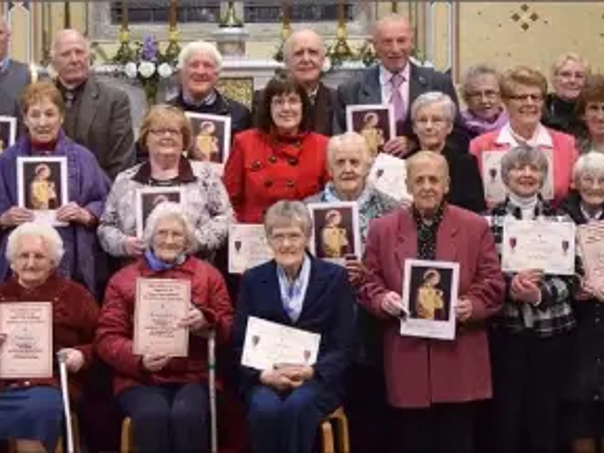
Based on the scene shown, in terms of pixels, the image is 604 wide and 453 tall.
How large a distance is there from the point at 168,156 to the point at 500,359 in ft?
5.36

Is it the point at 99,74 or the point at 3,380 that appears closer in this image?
the point at 3,380

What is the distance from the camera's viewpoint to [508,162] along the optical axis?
24.9 ft

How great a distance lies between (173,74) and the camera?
11.3 metres

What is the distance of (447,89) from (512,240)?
4.65 feet

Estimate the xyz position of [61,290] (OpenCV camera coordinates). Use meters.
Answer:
(-0.97, 0.26, 7.31)

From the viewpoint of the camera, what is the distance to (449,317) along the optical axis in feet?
24.1

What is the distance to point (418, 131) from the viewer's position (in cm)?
793

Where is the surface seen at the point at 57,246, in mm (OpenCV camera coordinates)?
(-977, 80, 7237)

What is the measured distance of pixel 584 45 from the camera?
13624mm

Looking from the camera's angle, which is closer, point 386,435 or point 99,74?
point 386,435

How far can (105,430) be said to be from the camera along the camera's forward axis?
25.4 ft

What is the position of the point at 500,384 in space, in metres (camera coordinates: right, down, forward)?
(0.83, 0.66, 7.65)

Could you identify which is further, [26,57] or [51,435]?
[26,57]

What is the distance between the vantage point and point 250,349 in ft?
23.7

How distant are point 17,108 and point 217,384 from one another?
2.12 meters

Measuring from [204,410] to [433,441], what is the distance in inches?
38.8

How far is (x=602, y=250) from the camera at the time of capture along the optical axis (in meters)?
7.67

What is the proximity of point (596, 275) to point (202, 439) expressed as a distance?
70.8 inches

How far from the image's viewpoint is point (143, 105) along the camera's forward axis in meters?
11.4

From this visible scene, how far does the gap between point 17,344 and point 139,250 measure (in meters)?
0.69
